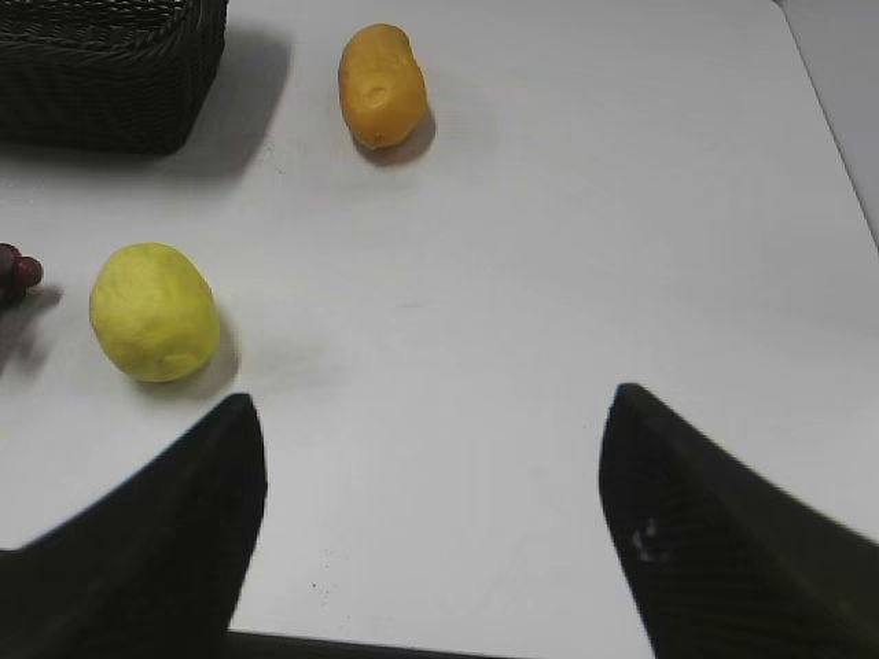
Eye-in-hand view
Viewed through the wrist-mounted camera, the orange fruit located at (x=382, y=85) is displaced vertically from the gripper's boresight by 2 cm up.
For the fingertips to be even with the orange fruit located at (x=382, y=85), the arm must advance 38 cm.
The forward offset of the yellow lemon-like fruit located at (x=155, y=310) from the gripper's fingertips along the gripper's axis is 21 cm.
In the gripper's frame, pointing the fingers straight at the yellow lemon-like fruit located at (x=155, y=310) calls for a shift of 13 cm to the left and 7 cm down.
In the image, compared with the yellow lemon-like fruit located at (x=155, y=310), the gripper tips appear lower.
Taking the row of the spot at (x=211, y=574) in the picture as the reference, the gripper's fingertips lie above it.
